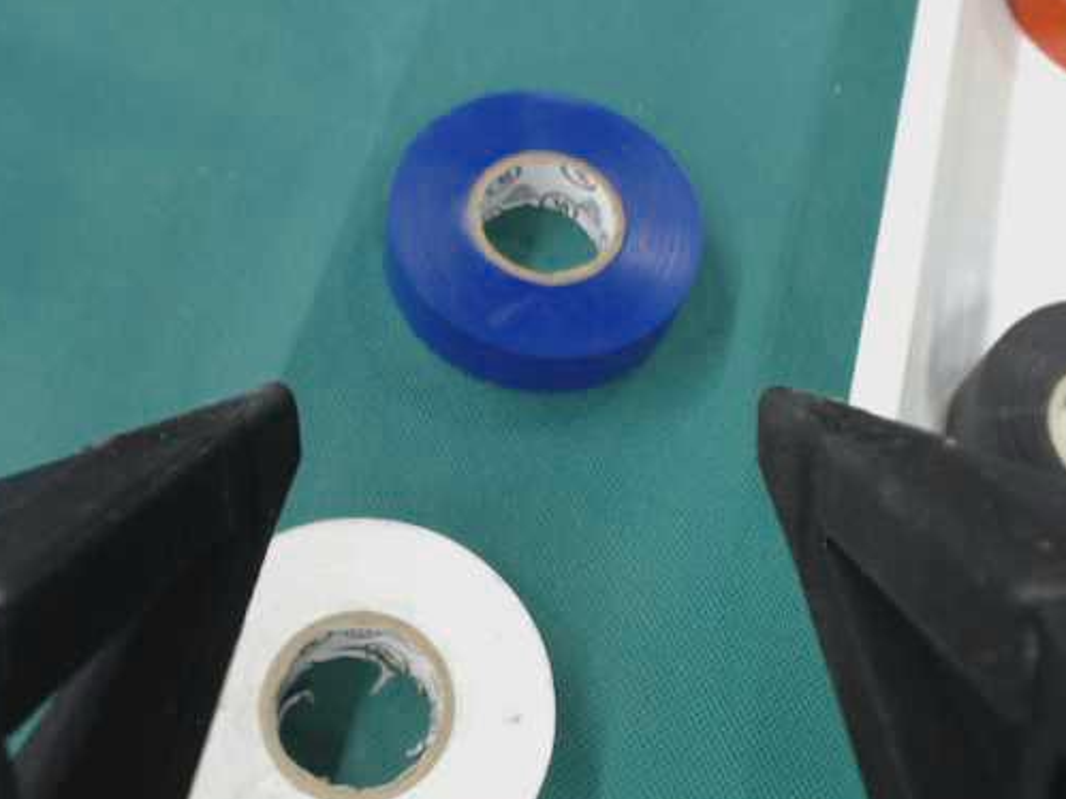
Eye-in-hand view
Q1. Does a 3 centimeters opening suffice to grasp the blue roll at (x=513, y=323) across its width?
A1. no

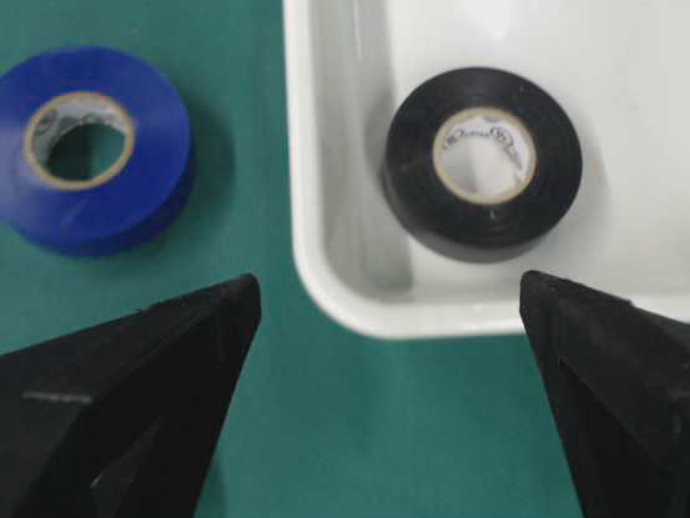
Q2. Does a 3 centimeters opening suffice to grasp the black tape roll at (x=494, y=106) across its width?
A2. no

